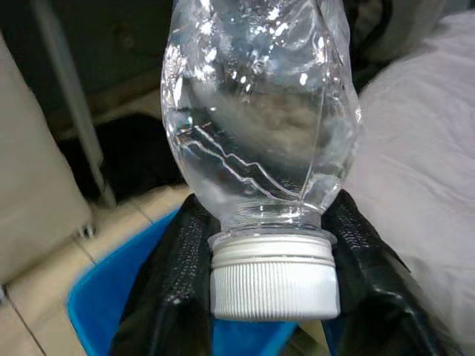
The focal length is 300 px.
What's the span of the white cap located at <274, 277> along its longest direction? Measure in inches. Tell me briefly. My estimate is 1.0 in.
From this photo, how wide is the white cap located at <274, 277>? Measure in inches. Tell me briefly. Approximately 0.7 in.
